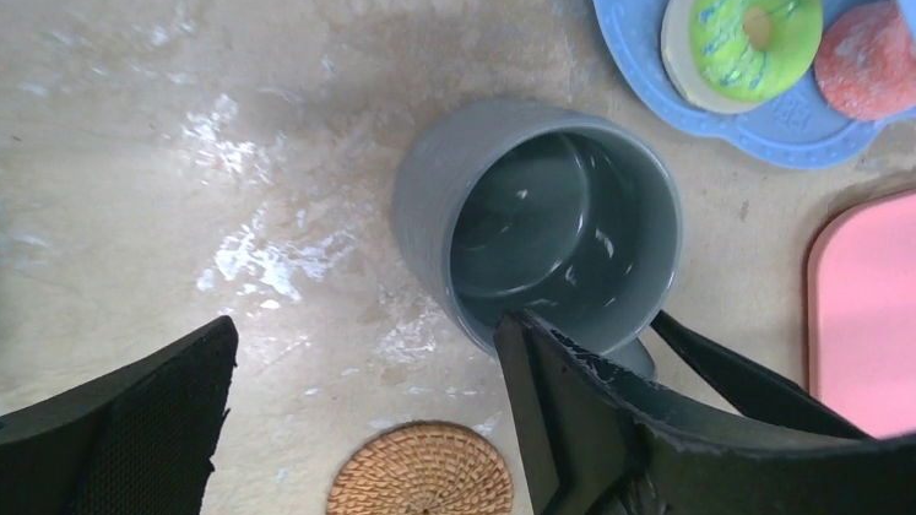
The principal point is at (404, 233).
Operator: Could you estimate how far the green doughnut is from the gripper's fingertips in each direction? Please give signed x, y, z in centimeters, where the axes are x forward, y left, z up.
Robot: 7.1, -15.5, 11.1
